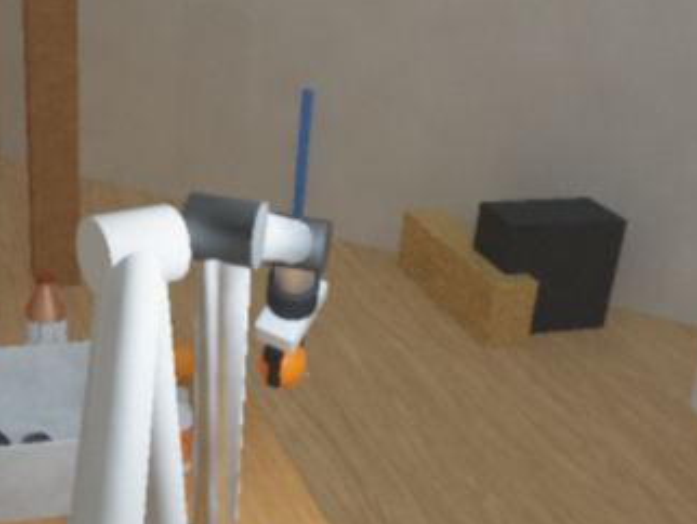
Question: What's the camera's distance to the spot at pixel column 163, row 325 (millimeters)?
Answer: about 1005 millimetres

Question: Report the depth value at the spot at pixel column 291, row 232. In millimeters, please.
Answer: about 1207 millimetres

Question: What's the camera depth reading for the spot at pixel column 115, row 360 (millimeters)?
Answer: about 877 millimetres

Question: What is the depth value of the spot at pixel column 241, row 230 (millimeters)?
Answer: about 1020 millimetres

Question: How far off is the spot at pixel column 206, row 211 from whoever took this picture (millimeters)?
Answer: about 1028 millimetres

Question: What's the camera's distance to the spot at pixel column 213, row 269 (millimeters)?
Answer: about 1047 millimetres

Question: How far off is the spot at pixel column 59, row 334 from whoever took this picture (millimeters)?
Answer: about 1810 millimetres

